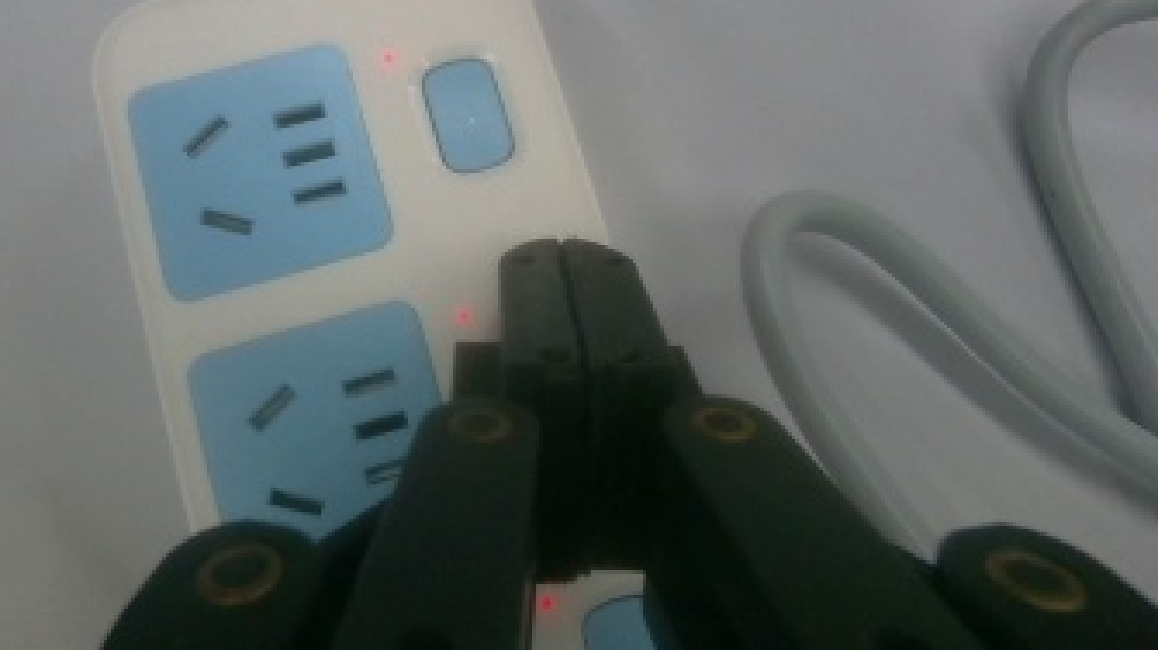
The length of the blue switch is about 18 millimetres.
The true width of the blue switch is 11 millimetres.
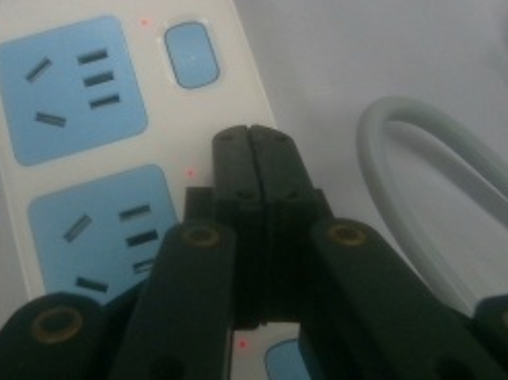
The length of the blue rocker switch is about 18 millimetres.
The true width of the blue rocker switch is 11 millimetres.
